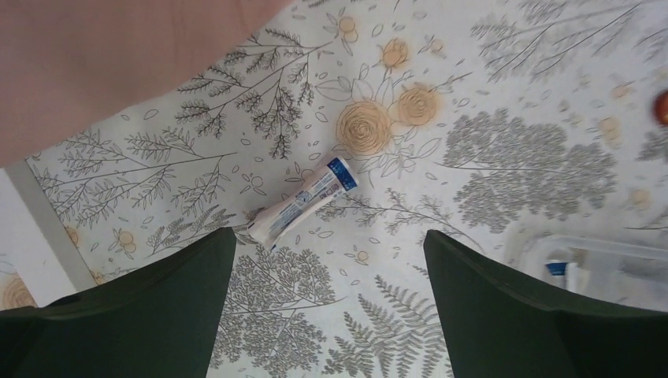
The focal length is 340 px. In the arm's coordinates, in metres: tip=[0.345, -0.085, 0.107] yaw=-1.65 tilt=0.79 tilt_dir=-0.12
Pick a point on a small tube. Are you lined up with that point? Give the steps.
Small tube: at (330, 181)
Where the gripper would land if lowered vertically: (326, 207)
Gap right in the picture ≈ 0.002 m
Gap up in the picture ≈ 0.019 m
Picture right, in the arm's axes = (cos(yaw), sin(yaw)) = (cos(-1.65), sin(-1.65)) = (-0.079, -0.997)
Picture up, in the arm's axes = (-sin(yaw), cos(yaw)) = (0.997, -0.079)
Move = gap right × picture right + gap up × picture up = 0.002 × (-0.079, -0.997) + 0.019 × (0.997, -0.079) = (0.019, -0.003) m
Goal = tip + move = (0.345, -0.085) + (0.019, -0.003) = (0.364, -0.088) m
Distance to move = √(0.019² + (-0.003)²) = 0.019 m
Lined up (within 0.02 m)? 0.019 < 0.02, so yes
